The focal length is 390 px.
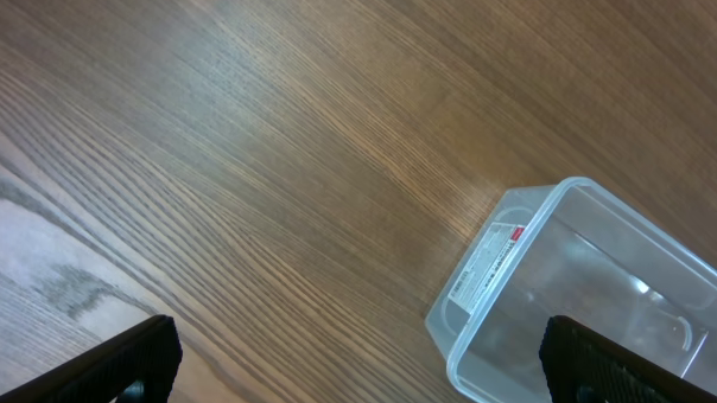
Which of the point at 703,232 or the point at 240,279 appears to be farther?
the point at 703,232

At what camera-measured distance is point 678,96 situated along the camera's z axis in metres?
0.396

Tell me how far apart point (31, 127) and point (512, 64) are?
1.420 ft

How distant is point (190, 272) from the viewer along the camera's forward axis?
1.130ft

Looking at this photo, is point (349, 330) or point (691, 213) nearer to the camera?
point (349, 330)

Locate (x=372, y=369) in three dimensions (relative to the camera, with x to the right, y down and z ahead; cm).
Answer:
(1.3, 16.1, 37.0)

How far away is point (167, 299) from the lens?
34.3 centimetres

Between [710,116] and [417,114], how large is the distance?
1.065 feet

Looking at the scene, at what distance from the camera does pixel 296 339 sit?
359mm

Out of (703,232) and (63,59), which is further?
(703,232)

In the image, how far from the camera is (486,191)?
0.375 m

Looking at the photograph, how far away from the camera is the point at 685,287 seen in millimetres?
408

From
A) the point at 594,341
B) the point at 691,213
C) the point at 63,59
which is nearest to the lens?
the point at 594,341

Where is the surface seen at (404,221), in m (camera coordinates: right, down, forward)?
(0.044, 0.019, 0.366)

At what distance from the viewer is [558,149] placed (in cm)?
38.3

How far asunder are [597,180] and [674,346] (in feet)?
0.675

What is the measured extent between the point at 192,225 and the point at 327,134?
0.144 metres

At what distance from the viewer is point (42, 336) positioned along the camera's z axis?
33.3 centimetres

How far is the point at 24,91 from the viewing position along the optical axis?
0.321 metres

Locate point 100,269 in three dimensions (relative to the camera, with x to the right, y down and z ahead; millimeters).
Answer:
(-224, 59, 335)

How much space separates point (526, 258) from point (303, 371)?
0.244m

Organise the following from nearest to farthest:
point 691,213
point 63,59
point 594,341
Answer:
point 594,341
point 63,59
point 691,213

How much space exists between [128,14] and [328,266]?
27.8 centimetres
